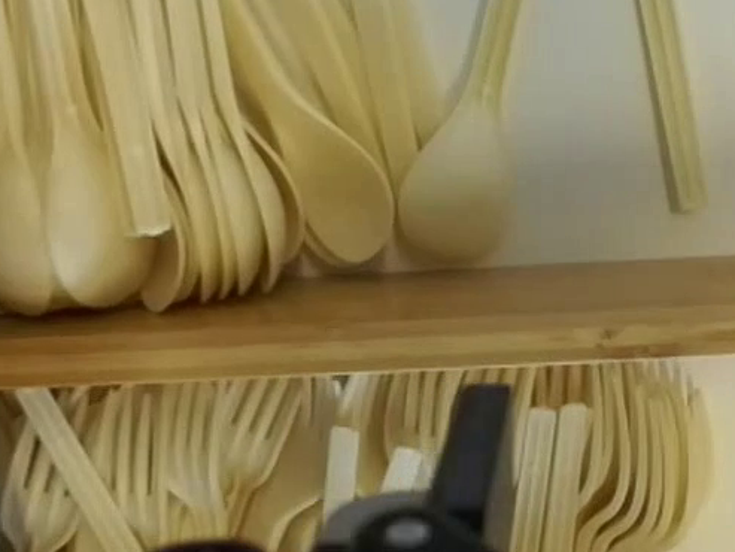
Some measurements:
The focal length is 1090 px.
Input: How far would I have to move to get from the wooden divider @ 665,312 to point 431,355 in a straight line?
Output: approximately 6.9 cm
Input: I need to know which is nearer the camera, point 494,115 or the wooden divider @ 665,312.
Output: the wooden divider @ 665,312
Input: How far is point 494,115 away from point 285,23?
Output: approximately 7.1 cm
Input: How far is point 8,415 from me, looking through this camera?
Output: approximately 40.0 cm
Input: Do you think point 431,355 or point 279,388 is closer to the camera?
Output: point 431,355
